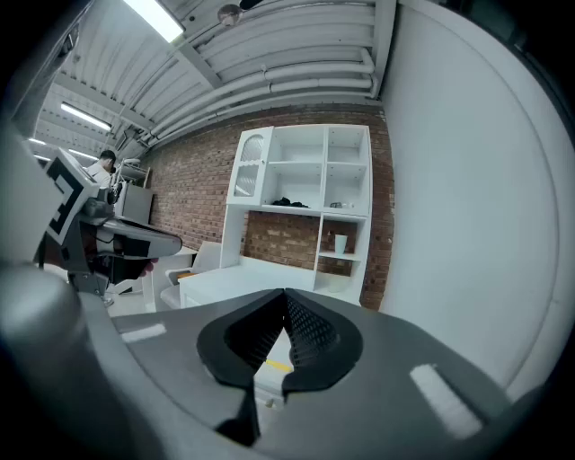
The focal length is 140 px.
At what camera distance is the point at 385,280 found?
37.16 inches

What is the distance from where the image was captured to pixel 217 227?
4.578 feet

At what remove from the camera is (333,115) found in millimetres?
1160

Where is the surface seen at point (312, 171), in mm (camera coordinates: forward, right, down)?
(964, 189, -410)

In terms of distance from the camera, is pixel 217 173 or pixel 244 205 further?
pixel 217 173

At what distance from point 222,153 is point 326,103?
4.476ft

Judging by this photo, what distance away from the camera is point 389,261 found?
0.950m

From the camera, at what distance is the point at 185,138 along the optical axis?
5.813 feet

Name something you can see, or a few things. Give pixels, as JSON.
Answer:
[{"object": "yellow handle", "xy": [277, 367]}]

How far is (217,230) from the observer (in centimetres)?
139.3

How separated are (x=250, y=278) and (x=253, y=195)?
58.3cm

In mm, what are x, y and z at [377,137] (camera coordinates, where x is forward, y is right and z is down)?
(1029, 877, -851)

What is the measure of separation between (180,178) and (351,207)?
227.9 centimetres

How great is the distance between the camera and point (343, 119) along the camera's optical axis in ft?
3.706

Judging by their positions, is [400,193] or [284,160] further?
[284,160]

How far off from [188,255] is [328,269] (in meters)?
1.420

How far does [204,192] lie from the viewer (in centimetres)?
149.3

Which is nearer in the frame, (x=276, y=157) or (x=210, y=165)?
(x=276, y=157)
